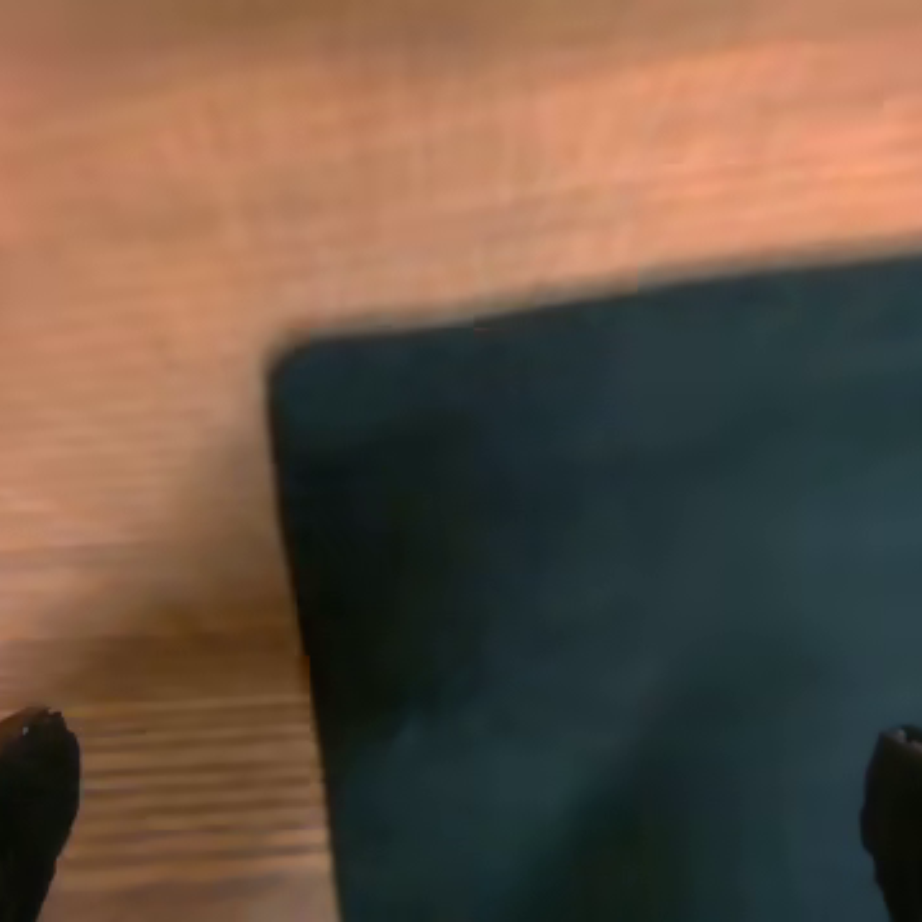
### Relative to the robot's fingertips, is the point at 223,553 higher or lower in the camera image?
higher

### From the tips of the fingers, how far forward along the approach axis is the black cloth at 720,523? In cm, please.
6.7 centimeters

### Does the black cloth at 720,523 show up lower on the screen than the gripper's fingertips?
no

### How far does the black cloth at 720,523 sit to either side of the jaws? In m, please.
right: 0.047 meters

